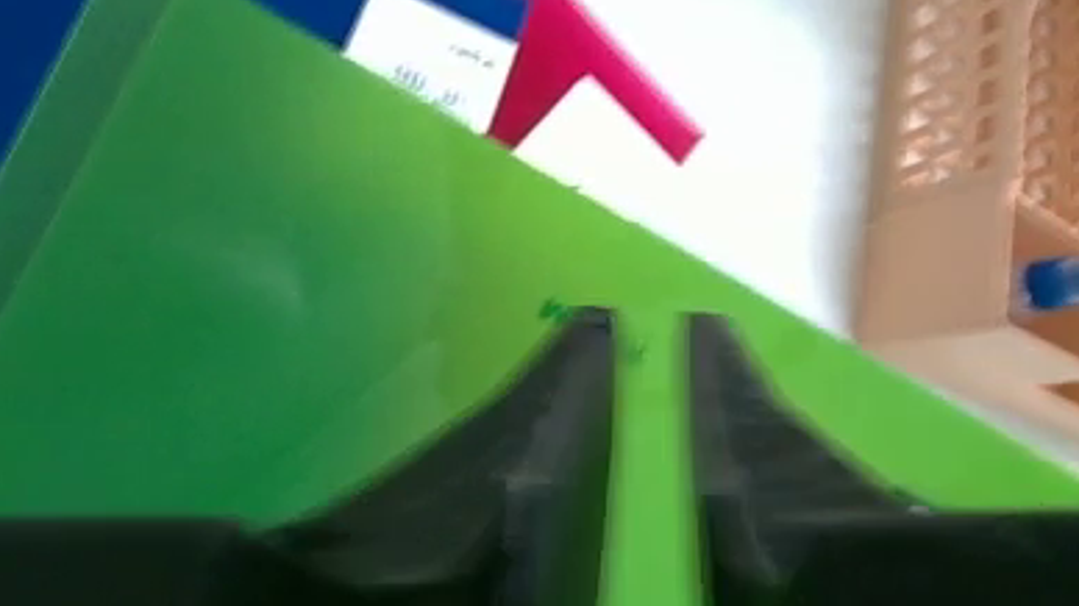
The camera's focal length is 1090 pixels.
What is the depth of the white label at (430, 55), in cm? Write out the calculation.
True span: about 5.4 cm
Edge pixels: (356, 20), (502, 90)
Span in pixels = sqrt((502 - 356)^2 + (90 - 20)^2) = 162 px
Distance = focal length * true span / span in pixels = 1090 * 5.4 / 162 = 36.3 cm
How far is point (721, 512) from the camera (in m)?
0.079
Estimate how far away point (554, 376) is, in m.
0.114
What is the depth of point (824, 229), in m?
0.536
